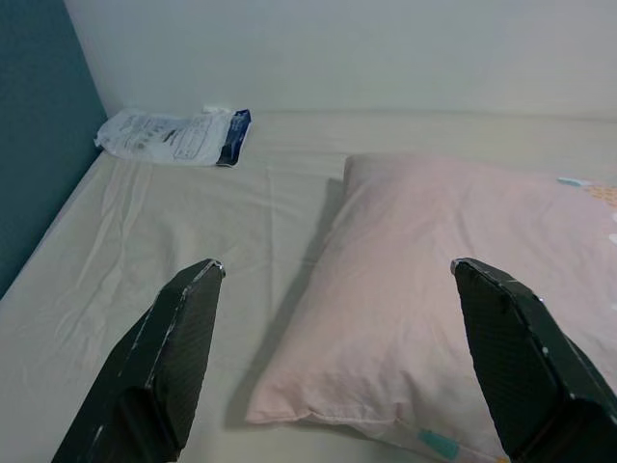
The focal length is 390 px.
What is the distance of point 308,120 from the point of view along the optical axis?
0.89 metres

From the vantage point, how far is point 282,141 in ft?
2.75

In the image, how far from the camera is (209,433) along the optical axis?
1.362 ft

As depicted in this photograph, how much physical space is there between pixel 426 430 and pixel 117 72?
883mm

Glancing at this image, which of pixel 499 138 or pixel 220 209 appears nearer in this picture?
pixel 220 209

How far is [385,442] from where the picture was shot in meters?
0.39

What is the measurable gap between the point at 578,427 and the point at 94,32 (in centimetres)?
96.6

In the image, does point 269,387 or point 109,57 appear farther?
point 109,57

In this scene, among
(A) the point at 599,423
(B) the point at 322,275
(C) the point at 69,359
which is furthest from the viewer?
(C) the point at 69,359

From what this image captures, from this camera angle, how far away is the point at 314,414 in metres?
0.35

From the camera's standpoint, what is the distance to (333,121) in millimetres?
886

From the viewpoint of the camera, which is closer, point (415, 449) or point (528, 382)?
point (528, 382)

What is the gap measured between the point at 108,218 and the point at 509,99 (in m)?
0.88

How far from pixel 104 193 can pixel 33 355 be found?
0.33 meters

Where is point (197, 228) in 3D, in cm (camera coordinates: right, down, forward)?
(-19.4, -0.5, 66.6)

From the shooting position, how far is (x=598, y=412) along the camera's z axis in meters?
0.06

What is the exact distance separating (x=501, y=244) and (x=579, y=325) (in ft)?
0.32

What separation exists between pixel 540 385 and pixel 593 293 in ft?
1.14

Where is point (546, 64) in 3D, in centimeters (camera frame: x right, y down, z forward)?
(50.0, -35.7, 83.9)

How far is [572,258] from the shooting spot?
0.37m

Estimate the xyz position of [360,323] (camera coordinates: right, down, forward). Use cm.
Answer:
(4.3, 8.2, 35.3)

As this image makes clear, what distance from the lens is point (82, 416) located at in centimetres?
6.2

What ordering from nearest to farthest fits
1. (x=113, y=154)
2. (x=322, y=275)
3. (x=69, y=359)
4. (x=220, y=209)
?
(x=322, y=275) < (x=69, y=359) < (x=220, y=209) < (x=113, y=154)
